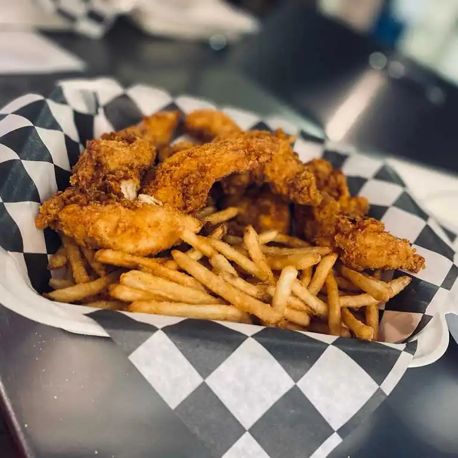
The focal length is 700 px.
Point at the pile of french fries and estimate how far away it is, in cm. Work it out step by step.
Location: (229, 281)
Edges: (50, 266), (396, 293)
Size in pixels = √((396 - 50)² + (293 - 266)²) = 347 px
Real size ≈ 19.1 cm
Distance = focal length × real size / size in pixels = 700 × 19.1 / 347 = 38.5 cm
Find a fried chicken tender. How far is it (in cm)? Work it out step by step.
Location: (125, 226)
Edges: (55, 223), (199, 229)
Size in pixels = √((199 - 55)² + (229 - 223)²) = 144 px
Real size ≈ 7.9 cm
Distance = focal length × real size / size in pixels = 700 × 7.9 / 144 = 38.4 cm
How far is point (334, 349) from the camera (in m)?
0.353
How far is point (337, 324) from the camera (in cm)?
38.4
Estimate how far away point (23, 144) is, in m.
0.407
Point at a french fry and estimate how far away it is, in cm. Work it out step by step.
Location: (192, 311)
Edges: (129, 305), (249, 316)
Size in pixels = √((249 - 129)² + (316 - 305)²) = 121 px
Real size ≈ 6.2 cm
Distance = focal length × real size / size in pixels = 700 × 6.2 / 121 = 35.9 cm
